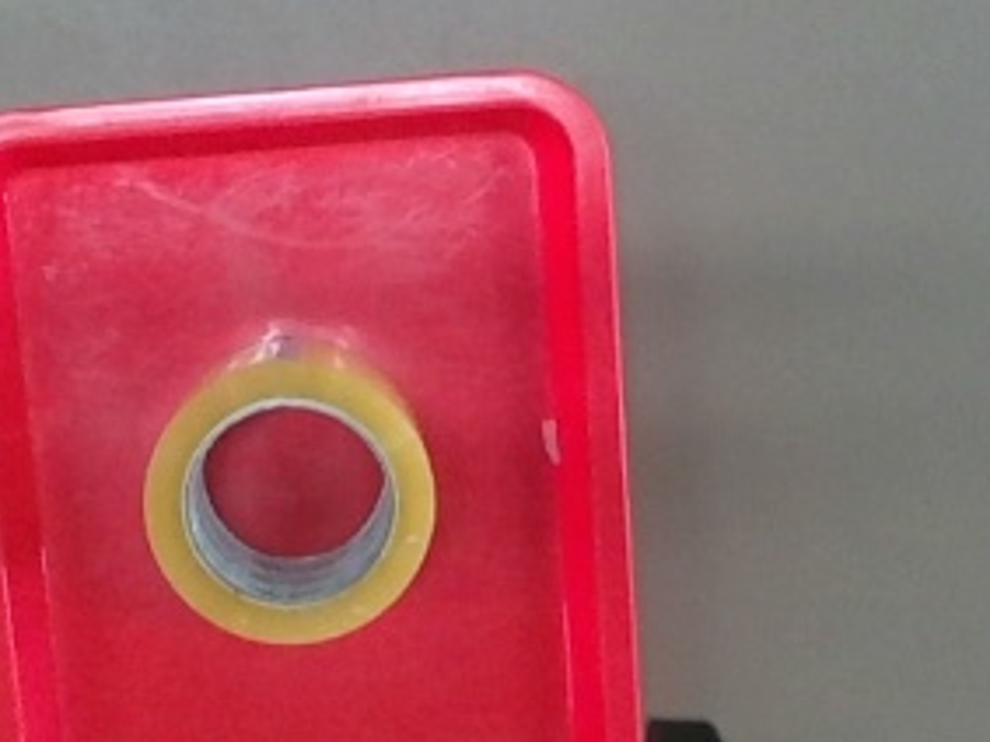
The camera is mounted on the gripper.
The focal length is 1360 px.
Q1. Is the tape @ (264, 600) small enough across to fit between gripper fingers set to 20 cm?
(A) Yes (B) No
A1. A

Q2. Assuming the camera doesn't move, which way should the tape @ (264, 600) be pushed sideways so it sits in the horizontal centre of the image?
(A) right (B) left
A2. A

